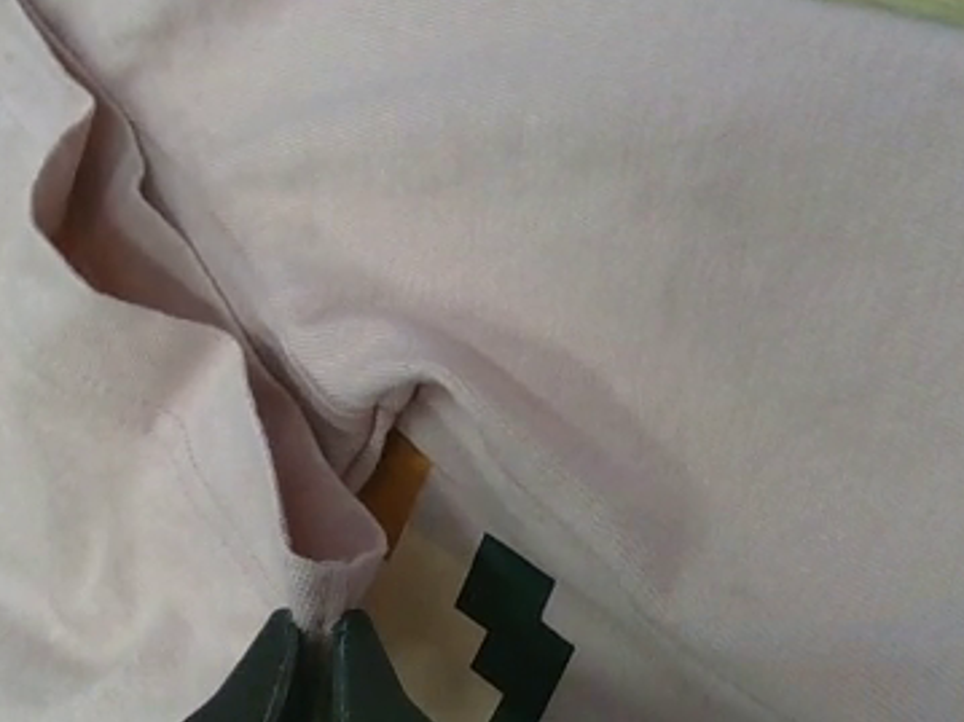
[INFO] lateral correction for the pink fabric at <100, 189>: left
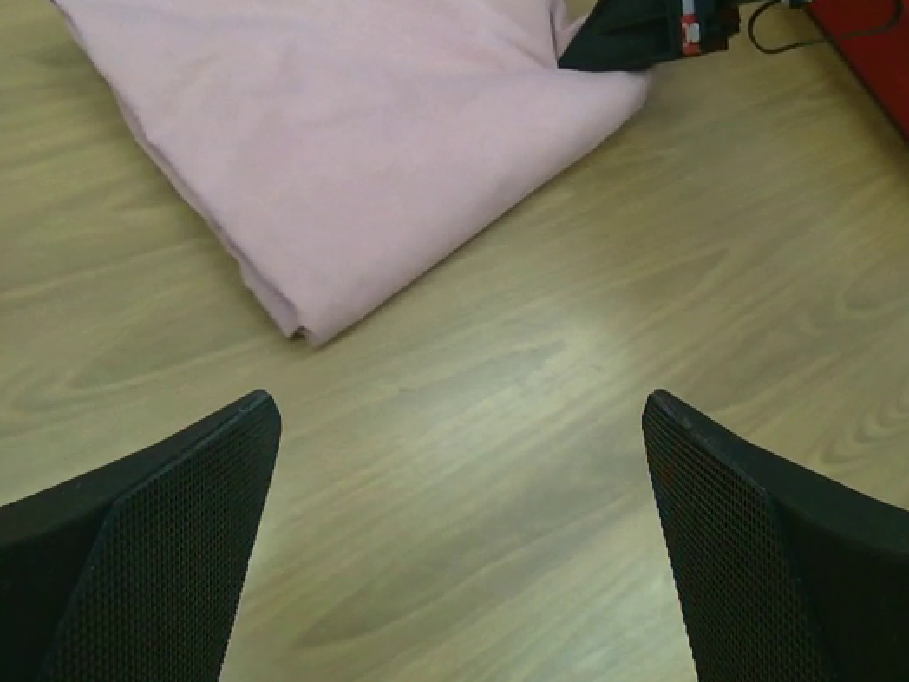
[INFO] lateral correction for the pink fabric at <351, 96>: left
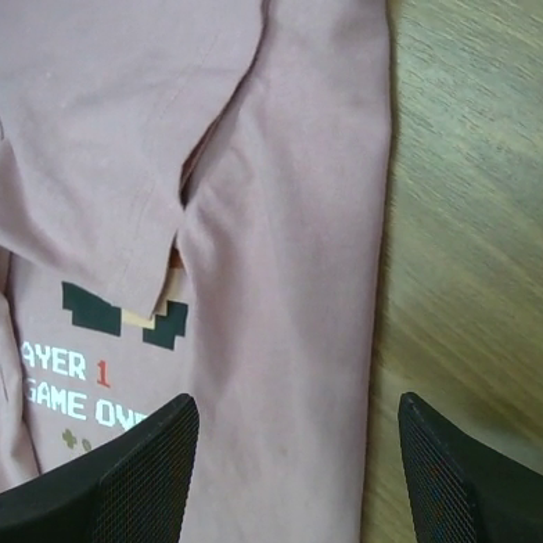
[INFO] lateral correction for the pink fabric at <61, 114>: left
